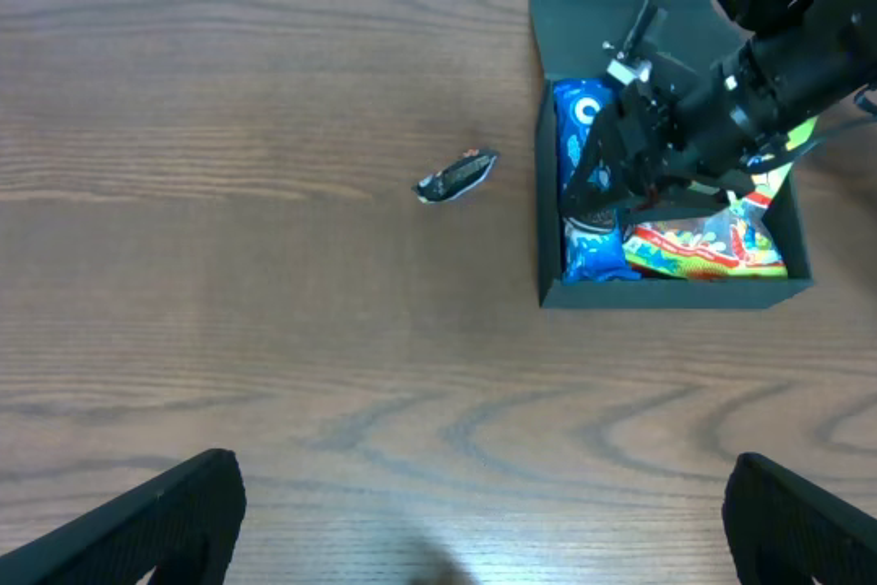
Is the small black snack packet at column 445, row 186 the wrong answer to 'which is more to the left in this image, the small black snack packet at column 445, row 186 or the Oreo packet at column 596, row 262?'
[A] no
[B] yes
=> A
Sweeping the gripper from the image's left edge toward its right edge, which object does it meet first, the small black snack packet at column 445, row 186 or the Oreo packet at column 596, row 262?
[A] the Oreo packet
[B] the small black snack packet
=> B
